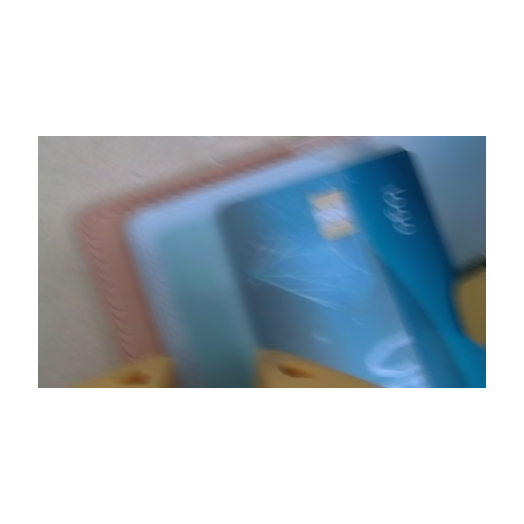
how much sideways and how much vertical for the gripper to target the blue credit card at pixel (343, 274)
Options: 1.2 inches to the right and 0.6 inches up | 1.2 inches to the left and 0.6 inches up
1.2 inches to the right and 0.6 inches up
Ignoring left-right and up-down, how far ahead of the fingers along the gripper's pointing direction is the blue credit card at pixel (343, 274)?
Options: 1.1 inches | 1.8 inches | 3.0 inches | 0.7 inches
0.7 inches
